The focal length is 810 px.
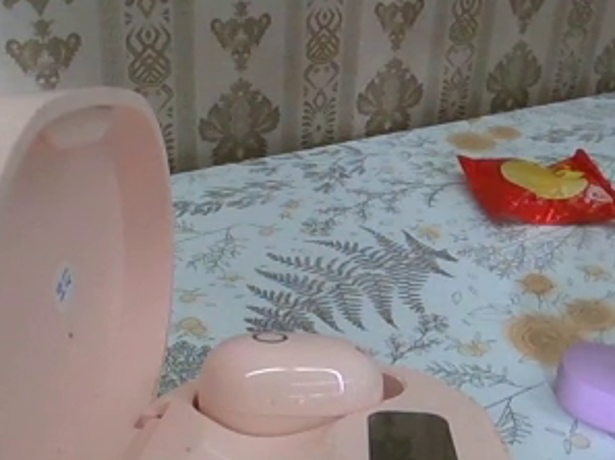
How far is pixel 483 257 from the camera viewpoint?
0.518 m

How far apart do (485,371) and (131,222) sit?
1.151 feet

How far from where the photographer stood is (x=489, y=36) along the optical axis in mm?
715

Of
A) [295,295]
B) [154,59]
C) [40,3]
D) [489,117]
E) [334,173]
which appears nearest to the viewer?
[295,295]

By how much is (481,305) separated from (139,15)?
0.295 m

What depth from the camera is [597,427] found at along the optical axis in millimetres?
386

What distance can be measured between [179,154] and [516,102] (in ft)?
1.132

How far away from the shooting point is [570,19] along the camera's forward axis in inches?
29.77

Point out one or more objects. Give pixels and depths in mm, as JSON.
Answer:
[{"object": "lid", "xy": [13, 326], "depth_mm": 66}]

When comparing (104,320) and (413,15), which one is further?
(413,15)

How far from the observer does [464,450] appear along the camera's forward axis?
0.078 m

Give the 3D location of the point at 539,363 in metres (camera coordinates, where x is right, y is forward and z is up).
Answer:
(0.123, 0.427, -0.071)

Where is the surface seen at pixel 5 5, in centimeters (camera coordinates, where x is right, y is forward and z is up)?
(-18.8, 49.9, 14.0)

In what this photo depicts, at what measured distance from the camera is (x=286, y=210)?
0.555m

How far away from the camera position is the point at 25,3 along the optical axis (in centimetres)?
50.5

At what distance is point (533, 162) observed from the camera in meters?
0.591

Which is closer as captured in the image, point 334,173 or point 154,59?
point 154,59

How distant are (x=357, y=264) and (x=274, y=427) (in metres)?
0.420
